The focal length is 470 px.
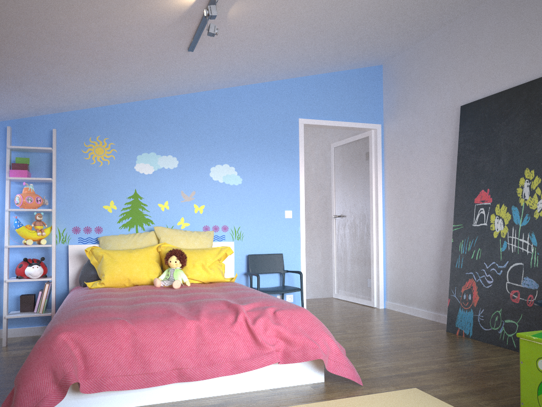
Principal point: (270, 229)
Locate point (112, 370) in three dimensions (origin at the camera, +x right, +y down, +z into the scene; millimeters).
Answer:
(-795, 705, 2349)

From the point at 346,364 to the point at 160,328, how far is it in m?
1.09

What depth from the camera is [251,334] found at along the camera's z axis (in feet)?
8.65

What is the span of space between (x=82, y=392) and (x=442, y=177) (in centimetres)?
364

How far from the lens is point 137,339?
246cm

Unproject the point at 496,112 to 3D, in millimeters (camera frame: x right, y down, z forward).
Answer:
(1836, -950, 3821)

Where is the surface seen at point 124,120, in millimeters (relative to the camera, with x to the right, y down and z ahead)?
(-1406, -1045, 4486)

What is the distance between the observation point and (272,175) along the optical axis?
4.99 meters

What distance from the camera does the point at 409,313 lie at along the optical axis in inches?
197

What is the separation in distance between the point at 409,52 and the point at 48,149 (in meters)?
3.71

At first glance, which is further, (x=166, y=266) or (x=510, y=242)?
(x=166, y=266)

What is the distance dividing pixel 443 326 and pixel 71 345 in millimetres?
3319

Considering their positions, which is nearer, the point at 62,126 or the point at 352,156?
the point at 62,126

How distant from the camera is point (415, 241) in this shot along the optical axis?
4916 millimetres

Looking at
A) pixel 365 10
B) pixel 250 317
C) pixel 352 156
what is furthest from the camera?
pixel 352 156

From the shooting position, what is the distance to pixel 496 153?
3.78 m

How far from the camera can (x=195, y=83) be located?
4404 millimetres

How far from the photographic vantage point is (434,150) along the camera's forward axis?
462 cm

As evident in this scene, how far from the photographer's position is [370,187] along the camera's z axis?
550 centimetres

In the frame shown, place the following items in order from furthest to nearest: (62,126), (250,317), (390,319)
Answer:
1. (390,319)
2. (62,126)
3. (250,317)

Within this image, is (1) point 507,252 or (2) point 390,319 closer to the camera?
(1) point 507,252

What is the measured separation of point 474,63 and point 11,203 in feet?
14.0

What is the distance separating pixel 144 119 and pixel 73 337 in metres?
2.72
